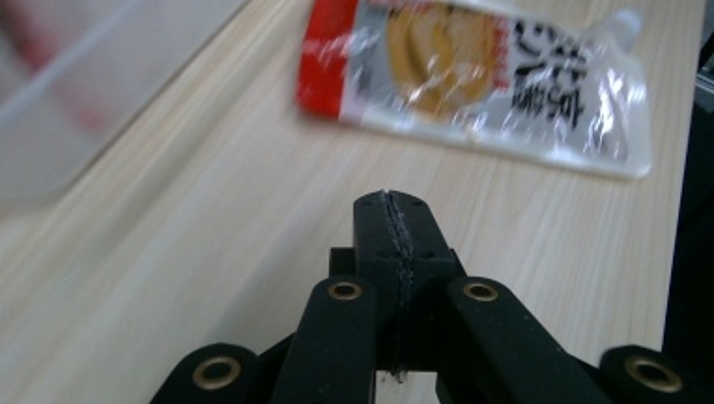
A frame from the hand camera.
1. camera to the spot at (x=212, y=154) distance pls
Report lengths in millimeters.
163 millimetres.
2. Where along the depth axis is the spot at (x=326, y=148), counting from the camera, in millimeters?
171 millimetres.
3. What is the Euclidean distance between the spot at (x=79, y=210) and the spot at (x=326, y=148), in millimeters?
96 millimetres.
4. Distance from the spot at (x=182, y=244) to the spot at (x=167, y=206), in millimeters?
16 millimetres.
